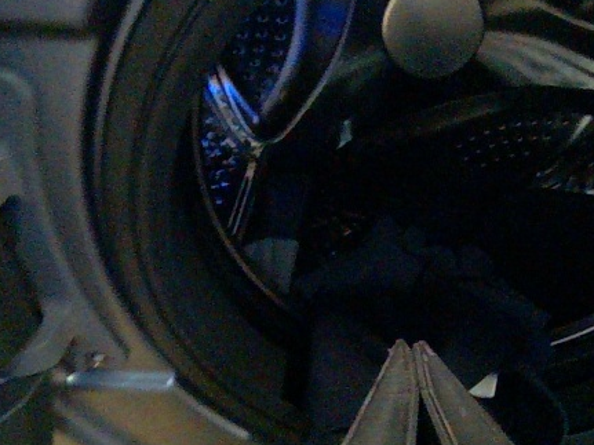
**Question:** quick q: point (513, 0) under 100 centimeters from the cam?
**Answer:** Yes

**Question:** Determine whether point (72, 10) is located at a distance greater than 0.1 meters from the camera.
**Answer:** Yes

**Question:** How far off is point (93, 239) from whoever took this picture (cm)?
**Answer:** 26.6 centimeters

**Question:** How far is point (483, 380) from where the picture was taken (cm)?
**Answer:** 36.7 centimeters

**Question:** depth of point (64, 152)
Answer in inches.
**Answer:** 9.5 inches

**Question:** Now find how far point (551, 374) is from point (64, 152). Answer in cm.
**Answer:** 34.0 centimeters

